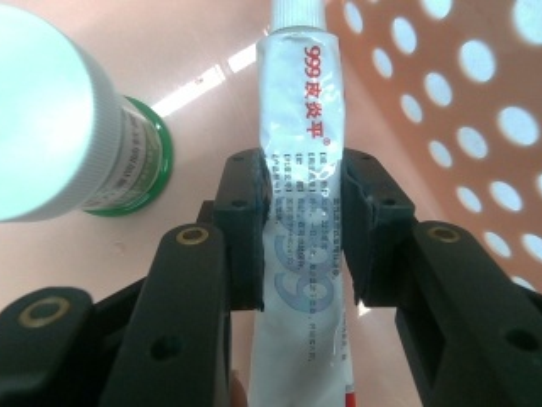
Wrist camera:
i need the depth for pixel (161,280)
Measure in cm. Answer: That's 6.3 cm.
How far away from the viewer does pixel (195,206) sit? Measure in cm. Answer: I'd estimate 12.2 cm.
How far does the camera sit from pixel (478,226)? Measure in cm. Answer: It's 10.4 cm away.
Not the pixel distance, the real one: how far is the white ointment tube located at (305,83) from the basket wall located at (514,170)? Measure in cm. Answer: It comes to 5.0 cm.
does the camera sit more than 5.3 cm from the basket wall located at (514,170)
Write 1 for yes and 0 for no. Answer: 1
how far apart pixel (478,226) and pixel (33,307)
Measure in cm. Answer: roughly 10.8 cm
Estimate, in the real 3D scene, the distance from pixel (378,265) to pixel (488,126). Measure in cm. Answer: Roughly 3.8 cm in a straight line.
